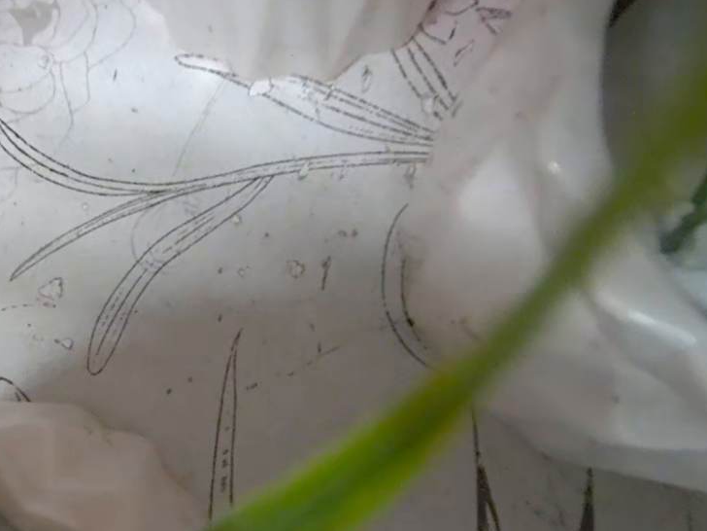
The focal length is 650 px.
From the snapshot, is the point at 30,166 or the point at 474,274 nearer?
the point at 474,274

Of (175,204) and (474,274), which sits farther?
(175,204)

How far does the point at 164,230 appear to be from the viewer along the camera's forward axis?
0.17m

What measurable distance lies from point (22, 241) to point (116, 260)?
2.8 centimetres

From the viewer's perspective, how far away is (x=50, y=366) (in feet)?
0.52

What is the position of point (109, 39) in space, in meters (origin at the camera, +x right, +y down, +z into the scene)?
(-0.067, -0.060, 0.176)

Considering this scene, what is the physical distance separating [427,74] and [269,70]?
0.130 feet

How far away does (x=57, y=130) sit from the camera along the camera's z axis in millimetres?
170

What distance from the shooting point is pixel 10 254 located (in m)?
0.16

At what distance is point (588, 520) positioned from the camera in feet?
0.54

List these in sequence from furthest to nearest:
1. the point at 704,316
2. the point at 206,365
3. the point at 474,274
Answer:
the point at 206,365, the point at 474,274, the point at 704,316

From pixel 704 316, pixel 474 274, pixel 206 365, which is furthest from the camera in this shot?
pixel 206 365

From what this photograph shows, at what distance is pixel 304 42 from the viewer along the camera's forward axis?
0.520 feet

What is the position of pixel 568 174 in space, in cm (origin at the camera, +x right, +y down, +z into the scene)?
(2.4, -1.0, 9.4)

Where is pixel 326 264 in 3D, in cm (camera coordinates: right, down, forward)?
(-0.8, 0.0, 17.1)

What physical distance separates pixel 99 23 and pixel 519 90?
0.12 meters

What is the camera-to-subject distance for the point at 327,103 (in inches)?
7.05

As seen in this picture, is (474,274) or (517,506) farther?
(517,506)

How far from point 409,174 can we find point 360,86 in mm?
25

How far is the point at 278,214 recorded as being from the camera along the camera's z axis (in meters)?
0.17

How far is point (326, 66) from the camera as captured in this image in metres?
0.17

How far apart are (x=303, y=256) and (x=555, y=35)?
0.276 feet
